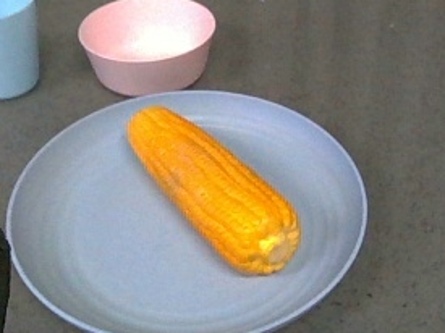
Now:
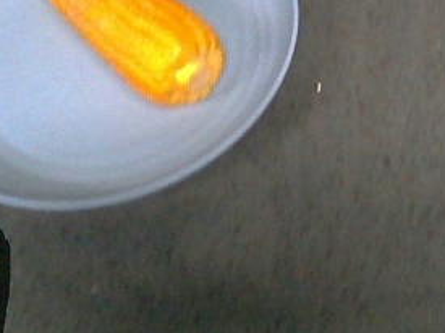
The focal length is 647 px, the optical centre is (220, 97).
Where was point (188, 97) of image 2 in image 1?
[265, 267]
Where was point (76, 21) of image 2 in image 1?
[172, 188]
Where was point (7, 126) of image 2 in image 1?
[92, 271]
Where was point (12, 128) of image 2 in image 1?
[97, 273]
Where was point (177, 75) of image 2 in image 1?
[261, 244]
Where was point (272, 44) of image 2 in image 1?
[340, 234]
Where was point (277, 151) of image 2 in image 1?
[340, 329]
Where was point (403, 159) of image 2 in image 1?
out of view
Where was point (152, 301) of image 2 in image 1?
out of view
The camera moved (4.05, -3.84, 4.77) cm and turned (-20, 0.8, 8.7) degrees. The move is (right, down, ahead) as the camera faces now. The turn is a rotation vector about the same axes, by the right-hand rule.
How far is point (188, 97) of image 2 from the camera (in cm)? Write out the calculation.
Same point in image 1: (265, 267)
Lens distortion: small
With the camera's turn undone = (265, 267) rotated by (20, -0.8, -8.7) degrees = (262, 30)
Shift in x = 262 - 188 = 74 px
Pixels from centre = 262 - 220 = 42 px
Depth = (focal length * move right - pixels from centre * move ahead) / shift = (647 * 4.05 - 42 * 4.77) / 74 = (2620.35 - 200.34) / 74 = 2420.01 / 74 = 32.7 cm
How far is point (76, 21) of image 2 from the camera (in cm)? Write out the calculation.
Same point in image 1: (172, 188)
Lens distortion: small
With the camera's turn undone = (172, 188) rotated by (20, -0.8, -8.7) degrees = (159, -32)
Shift in x = 159 - 76 = 83 px
Pixels from centre = 159 - 220 = -61 px
Depth = (focal length * move right - pixels from centre * move ahead) / shift = (647 * 4.05 - (-61) * 4.77) / 83 = (2620.35 - (-290.97)) / 83 = 2911.32 / 83 = 35.1 cm
